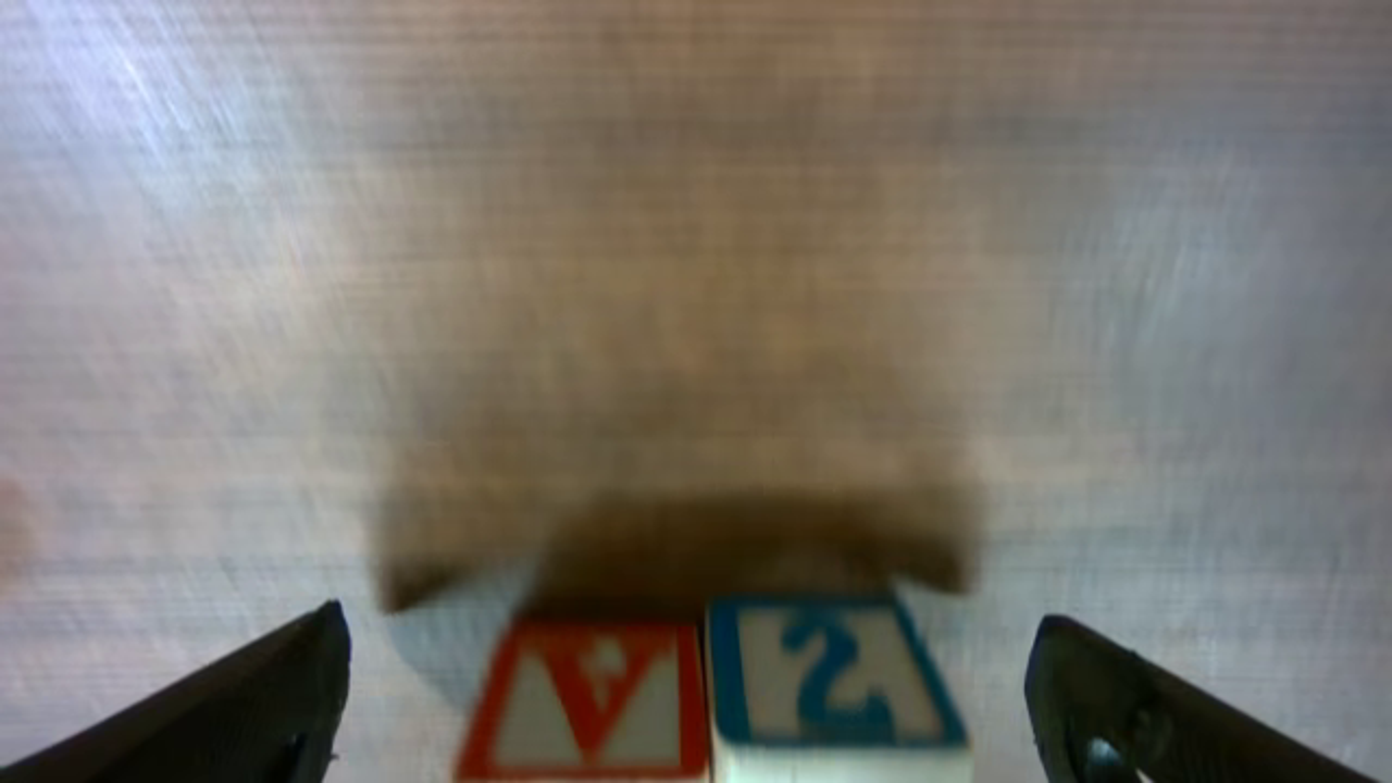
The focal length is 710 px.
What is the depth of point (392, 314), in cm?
9.0
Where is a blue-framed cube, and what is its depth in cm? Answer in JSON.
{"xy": [834, 707], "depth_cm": 8.1}
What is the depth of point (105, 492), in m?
0.097
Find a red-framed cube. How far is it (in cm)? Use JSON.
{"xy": [592, 705], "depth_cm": 8.7}
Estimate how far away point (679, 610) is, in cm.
10.5
